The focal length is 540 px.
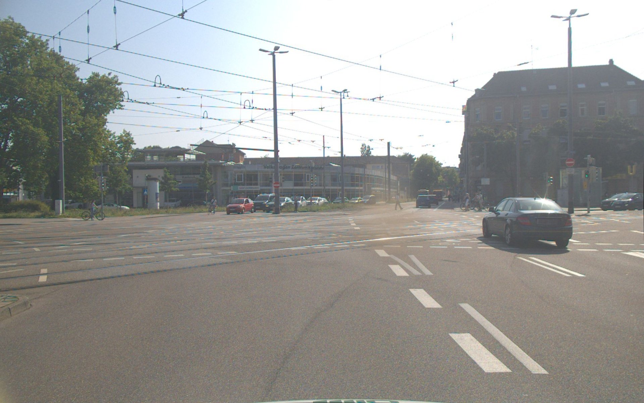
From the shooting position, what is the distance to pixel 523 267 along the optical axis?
1196 centimetres

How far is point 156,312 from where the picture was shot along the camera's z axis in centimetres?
733

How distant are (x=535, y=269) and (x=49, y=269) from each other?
33.7 feet

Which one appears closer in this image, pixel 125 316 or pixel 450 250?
pixel 125 316

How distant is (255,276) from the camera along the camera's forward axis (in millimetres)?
10369

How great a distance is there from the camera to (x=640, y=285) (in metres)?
9.61

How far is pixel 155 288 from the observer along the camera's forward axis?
29.8 feet

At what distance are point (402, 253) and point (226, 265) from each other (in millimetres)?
4782

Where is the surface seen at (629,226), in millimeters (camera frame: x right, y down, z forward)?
(13731, 1203, 24626)

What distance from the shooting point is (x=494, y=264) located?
1240cm

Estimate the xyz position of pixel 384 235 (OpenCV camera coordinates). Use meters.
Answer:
(2.14, 1.33, 20.14)

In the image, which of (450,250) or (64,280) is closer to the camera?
(64,280)

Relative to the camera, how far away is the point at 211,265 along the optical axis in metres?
12.0

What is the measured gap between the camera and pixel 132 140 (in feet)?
232

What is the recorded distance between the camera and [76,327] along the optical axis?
6453mm

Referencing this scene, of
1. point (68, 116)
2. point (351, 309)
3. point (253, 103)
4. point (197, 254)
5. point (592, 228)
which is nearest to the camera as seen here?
point (351, 309)

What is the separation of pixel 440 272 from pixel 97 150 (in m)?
61.2

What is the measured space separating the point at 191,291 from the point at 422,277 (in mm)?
4387

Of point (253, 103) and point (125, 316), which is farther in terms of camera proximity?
point (253, 103)

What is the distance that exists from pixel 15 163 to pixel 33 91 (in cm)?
1391

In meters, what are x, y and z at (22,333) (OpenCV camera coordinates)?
(-3.46, 1.46, 6.16)

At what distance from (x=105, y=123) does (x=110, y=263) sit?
5701cm

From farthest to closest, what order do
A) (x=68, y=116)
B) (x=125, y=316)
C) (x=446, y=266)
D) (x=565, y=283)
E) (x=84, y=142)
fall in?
(x=84, y=142)
(x=68, y=116)
(x=446, y=266)
(x=565, y=283)
(x=125, y=316)
